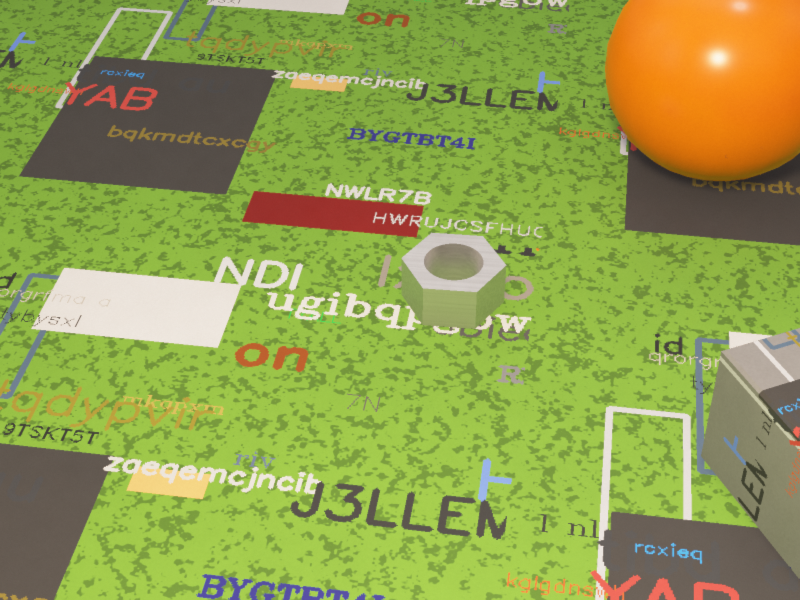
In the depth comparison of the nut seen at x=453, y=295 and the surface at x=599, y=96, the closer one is the nut seen at x=453, y=295.
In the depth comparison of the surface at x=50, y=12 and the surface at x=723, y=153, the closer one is the surface at x=723, y=153.
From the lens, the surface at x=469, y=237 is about 40.6 centimeters away.
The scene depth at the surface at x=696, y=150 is 42.2 centimeters.
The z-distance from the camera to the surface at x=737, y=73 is 40.6 centimeters.
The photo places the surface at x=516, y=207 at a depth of 44.0 centimeters.
